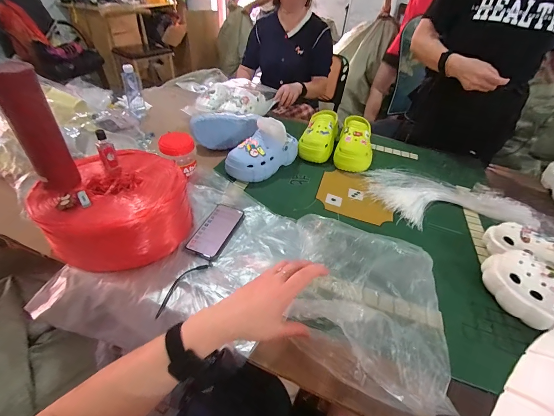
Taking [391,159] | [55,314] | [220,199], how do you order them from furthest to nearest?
[391,159]
[220,199]
[55,314]

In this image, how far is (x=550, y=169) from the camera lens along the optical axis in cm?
99.0

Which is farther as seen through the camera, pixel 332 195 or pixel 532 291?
pixel 332 195

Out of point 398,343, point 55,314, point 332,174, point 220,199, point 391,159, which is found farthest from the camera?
point 391,159

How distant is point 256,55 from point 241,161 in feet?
2.94

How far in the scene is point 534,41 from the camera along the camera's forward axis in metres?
0.85

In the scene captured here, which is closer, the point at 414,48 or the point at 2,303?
the point at 2,303

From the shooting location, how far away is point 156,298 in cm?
52.7

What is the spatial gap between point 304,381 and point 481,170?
1.04m

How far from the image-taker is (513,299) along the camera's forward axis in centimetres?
55.2

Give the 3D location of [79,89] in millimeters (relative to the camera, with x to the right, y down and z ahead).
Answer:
(-731, -440, 1023)

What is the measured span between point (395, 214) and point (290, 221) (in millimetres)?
298

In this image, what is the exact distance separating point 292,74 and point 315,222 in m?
1.08

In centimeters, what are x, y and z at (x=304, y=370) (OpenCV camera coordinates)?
(4.4, 25.9, 44.2)

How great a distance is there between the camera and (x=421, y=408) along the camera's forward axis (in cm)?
41.1

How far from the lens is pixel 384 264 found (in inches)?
22.74

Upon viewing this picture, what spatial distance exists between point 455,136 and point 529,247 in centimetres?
61.9

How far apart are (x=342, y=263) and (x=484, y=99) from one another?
0.90 metres

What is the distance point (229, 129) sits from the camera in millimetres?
917

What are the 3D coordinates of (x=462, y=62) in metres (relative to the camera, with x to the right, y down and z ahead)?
(0.556, -0.436, 0.830)

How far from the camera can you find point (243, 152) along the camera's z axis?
31.51 inches

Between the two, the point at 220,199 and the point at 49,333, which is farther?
the point at 49,333

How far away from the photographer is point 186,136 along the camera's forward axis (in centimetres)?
70.7
